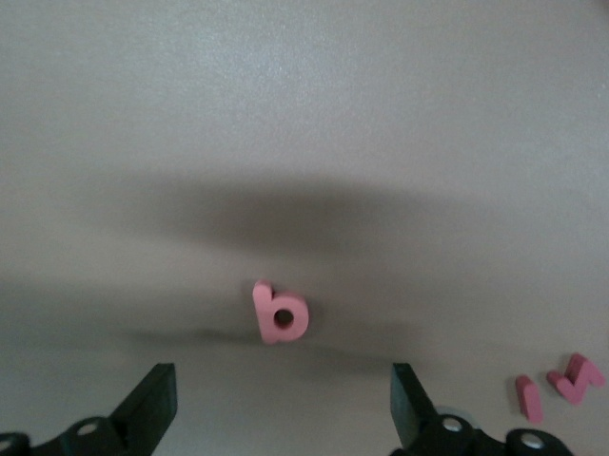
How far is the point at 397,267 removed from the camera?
0.189 metres

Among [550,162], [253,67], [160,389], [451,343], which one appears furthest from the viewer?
[451,343]

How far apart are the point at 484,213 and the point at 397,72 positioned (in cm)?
8.2

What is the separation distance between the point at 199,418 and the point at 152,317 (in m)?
0.065

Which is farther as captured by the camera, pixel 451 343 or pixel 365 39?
pixel 451 343

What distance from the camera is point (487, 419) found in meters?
0.218

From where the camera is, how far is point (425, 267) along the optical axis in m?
0.191

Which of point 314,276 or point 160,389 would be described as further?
point 314,276

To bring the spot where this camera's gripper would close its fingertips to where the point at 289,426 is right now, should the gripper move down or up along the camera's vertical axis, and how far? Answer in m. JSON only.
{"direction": "down", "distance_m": 0.048}

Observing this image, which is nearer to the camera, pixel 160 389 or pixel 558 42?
pixel 160 389

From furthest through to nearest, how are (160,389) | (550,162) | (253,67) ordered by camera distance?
(550,162) > (253,67) > (160,389)

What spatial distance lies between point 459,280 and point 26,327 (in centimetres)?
22.2

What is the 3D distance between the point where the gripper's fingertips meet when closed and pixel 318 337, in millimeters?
36

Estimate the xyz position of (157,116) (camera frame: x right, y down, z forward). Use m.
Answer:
(-0.067, -0.052, 0.163)

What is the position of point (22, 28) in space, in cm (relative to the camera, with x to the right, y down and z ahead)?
(-11.7, -8.4, 15.1)

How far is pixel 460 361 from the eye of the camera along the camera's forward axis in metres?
0.206

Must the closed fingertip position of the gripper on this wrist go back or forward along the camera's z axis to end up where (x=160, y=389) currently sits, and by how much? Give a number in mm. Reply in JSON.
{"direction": "back", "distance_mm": 29}

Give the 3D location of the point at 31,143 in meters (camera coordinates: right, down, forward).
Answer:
(-0.122, -0.039, 0.162)

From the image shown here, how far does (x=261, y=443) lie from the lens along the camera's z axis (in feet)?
0.690

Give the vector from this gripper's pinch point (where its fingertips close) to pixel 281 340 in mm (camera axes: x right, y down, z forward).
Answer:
(-4, -5, 31)

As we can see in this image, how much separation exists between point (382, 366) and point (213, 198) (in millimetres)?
128

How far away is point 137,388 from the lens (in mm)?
127

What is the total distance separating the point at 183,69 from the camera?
15.9cm

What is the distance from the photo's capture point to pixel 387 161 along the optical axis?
175 millimetres

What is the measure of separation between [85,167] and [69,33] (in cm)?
5.5

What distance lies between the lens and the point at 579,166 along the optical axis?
18.3 cm

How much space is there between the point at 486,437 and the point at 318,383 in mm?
110
